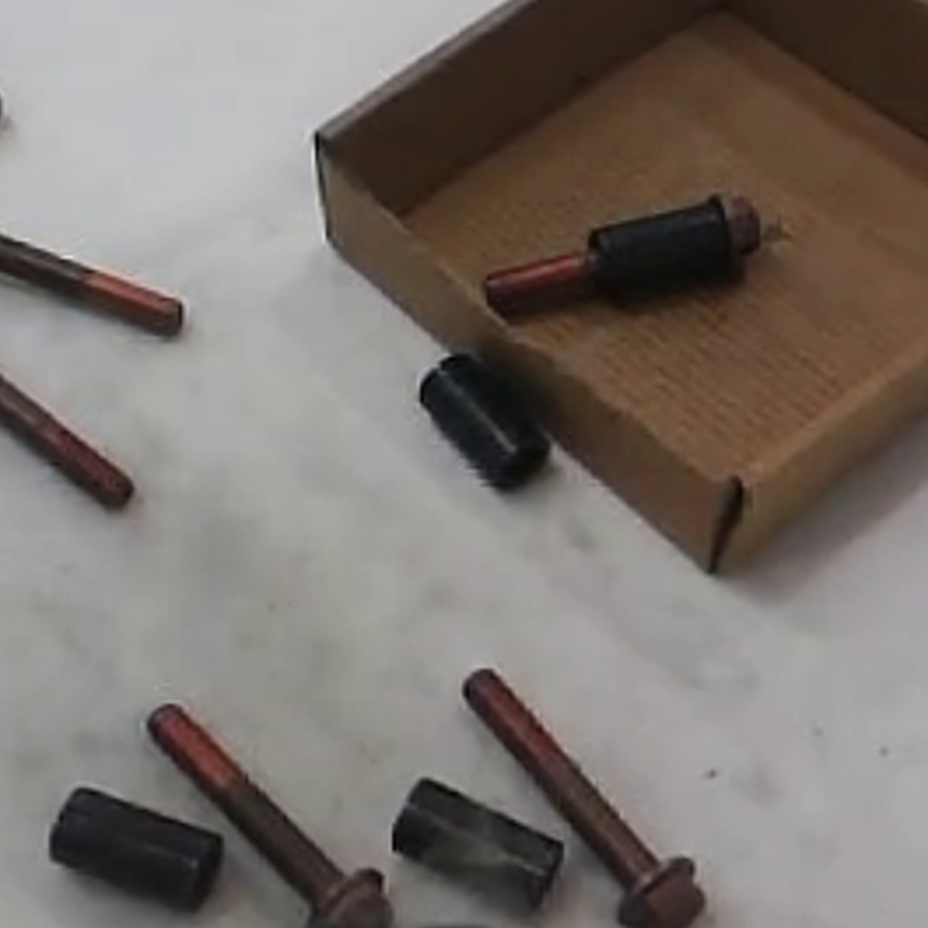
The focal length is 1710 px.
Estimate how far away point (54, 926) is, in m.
0.372
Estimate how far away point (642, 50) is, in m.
0.501
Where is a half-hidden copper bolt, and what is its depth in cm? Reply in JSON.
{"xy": [663, 898], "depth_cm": 35.4}
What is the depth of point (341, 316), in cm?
45.8
